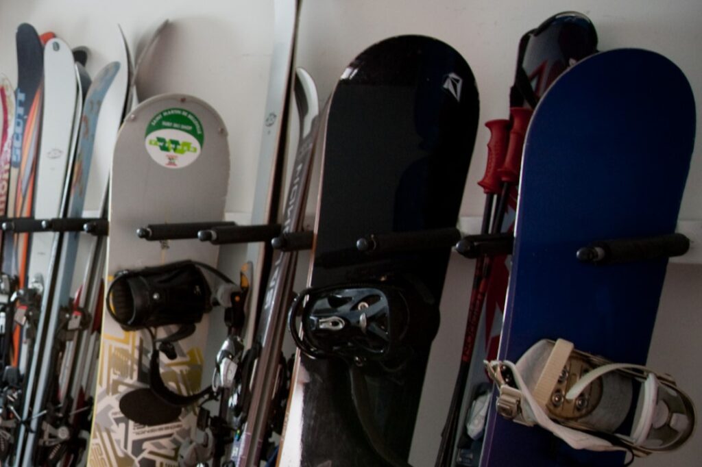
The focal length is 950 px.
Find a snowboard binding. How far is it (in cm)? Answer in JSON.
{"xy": [592, 400], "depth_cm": 149.3}
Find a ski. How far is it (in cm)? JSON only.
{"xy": [502, 183], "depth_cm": 173.8}
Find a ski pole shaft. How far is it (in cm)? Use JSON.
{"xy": [478, 279], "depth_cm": 175.2}
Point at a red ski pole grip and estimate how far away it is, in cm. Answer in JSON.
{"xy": [515, 144], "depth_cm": 170.8}
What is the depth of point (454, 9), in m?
2.128
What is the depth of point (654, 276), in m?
1.609
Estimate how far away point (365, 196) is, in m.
1.866
